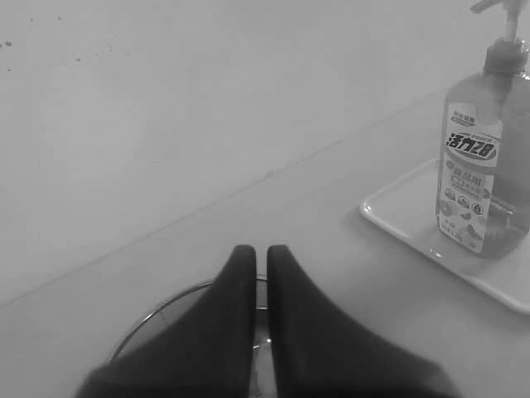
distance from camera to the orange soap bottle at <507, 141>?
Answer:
Somewhere near 38.5 cm.
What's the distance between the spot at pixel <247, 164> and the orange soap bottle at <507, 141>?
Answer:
Just about 38.9 cm.
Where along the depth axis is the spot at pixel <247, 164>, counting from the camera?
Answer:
I'd say 67.9 cm.
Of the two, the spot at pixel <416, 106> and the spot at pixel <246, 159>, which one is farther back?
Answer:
The more distant is the spot at pixel <416, 106>.
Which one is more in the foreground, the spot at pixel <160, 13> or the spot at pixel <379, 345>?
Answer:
The spot at pixel <379, 345>, by the look of it.
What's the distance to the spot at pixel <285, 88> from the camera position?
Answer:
Depth: 64.5 cm.
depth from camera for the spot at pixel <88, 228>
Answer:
It's 58.8 cm away.
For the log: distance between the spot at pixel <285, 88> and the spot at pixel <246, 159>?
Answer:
approx 13.1 cm
